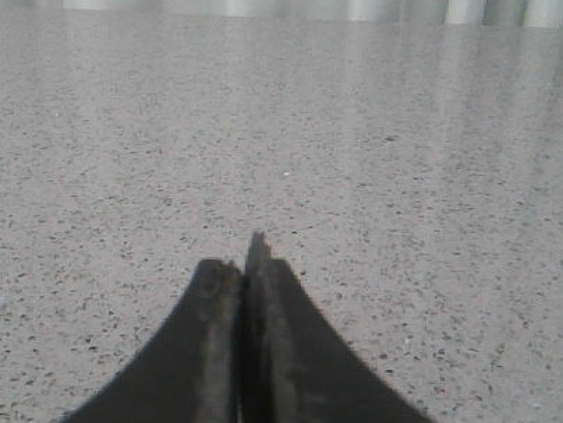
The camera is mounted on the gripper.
Looking through the camera, the spot at pixel column 134, row 306 is about 25.7 cm away.
distance from the spot at pixel column 134, row 306 to the spot at pixel column 88, row 351 is roughly 2.8 cm
Of the two, the spot at pixel column 159, row 392 and the spot at pixel column 211, row 131, the farther is the spot at pixel column 211, row 131.
From the lens, the spot at pixel column 135, row 222 is about 31.1 cm away.
The range from the camera to the spot at pixel column 88, row 351 is 23.4 cm.
Seen from the camera, the spot at pixel column 429, row 194 lies at a depth of 35.6 cm.
